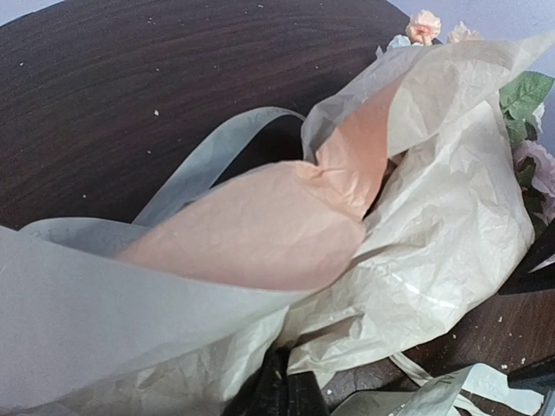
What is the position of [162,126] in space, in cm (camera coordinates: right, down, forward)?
(-8.6, -6.3, 18.4)

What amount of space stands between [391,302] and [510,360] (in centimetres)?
19.2

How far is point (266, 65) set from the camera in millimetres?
242

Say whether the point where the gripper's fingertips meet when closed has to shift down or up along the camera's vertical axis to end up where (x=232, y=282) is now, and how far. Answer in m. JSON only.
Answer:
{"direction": "up", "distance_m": 0.035}

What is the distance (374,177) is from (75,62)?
0.892 feet

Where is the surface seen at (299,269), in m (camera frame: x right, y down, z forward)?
(0.004, 0.014, 0.079)

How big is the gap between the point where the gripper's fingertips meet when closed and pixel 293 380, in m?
0.02

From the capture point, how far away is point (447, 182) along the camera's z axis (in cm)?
11.1

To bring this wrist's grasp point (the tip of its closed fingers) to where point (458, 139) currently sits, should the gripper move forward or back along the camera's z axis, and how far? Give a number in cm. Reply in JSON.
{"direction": "forward", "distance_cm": 2.0}

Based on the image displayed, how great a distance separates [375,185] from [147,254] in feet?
0.24

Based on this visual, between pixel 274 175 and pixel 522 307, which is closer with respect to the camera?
pixel 274 175

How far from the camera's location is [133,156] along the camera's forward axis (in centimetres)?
16.9

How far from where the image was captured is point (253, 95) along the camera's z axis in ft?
0.72

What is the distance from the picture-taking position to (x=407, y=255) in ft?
0.33

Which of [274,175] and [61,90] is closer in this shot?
[274,175]

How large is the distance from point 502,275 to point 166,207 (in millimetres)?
194

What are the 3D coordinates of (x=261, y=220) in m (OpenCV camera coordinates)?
(-0.007, 0.001, 0.080)

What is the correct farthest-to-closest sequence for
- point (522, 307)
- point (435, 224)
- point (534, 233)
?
point (522, 307), point (534, 233), point (435, 224)

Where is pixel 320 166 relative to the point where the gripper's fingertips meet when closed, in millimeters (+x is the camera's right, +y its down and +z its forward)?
(10, -69, 1)

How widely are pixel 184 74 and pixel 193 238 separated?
0.19 meters

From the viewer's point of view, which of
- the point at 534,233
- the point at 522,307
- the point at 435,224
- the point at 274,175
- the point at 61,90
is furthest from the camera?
the point at 522,307

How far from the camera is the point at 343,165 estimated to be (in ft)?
0.30

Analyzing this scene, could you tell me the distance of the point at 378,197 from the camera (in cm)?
10.3

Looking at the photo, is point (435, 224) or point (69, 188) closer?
point (435, 224)

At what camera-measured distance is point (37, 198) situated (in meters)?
0.14

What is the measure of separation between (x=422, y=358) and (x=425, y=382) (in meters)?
0.02

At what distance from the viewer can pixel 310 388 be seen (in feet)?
0.22
